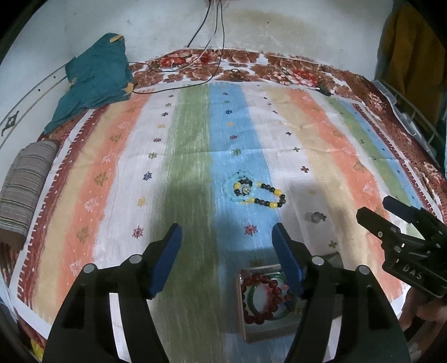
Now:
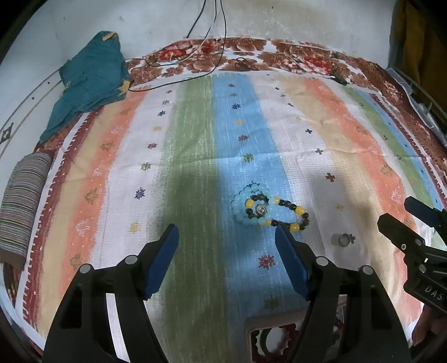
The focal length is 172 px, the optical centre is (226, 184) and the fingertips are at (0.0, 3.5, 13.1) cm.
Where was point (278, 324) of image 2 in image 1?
[262, 281]
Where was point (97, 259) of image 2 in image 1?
[105, 230]
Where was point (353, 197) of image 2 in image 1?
[324, 185]
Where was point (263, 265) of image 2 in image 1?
[248, 232]
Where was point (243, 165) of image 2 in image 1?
[232, 157]
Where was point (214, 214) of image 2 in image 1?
[208, 192]
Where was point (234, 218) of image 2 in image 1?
[224, 196]
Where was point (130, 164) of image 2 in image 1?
[138, 153]
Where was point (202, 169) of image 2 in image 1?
[199, 158]
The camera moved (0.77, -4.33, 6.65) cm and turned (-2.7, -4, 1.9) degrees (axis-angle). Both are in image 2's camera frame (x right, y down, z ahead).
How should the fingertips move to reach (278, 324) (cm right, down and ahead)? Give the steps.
Match in image 1: (262, 281)
Lens distortion: too large to triangulate
Depth by eye ≈ 15.0 cm
Right of the camera ≈ 6.4 cm
Down from the camera ≈ 17.1 cm
Offset = (right, down, depth) − fingertips = (6.4, 17.1, 15.0) − (0.0, 3.5, 13.1) = (6.4, 13.6, 1.9) cm
Between the fingers? no
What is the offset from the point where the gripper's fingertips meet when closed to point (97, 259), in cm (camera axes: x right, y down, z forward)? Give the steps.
Match in image 1: (105, 230)
Lens distortion: too large to triangulate
Depth by eye ≈ 19.6 cm
Right of the camera ≈ -20.6 cm
Down from the camera ≈ 12.0 cm
Offset = (right, down, depth) − fingertips = (-20.6, 12.0, 19.6) − (0.0, 3.5, 13.1) = (-20.6, 8.5, 6.5) cm
Between the fingers? no
